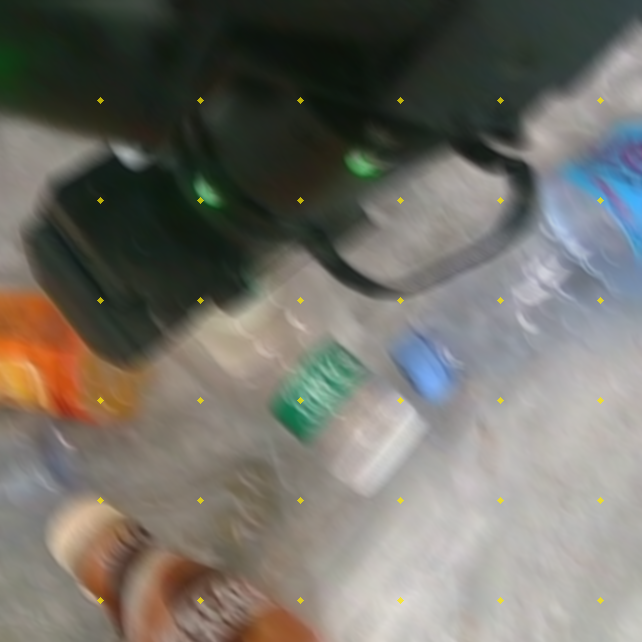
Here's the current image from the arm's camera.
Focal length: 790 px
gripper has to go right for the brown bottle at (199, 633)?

no

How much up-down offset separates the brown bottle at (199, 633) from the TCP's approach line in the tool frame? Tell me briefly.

Approximately 7.5 inches down.

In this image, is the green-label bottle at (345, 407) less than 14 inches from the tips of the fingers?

yes

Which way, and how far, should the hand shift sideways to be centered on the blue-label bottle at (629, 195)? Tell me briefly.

Just about 4.6 inches right.

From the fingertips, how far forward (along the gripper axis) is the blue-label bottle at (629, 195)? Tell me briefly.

About 10.1 inches, forward only.

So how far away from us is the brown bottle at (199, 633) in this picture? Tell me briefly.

The camera is 11.5 inches from the brown bottle at (199, 633).

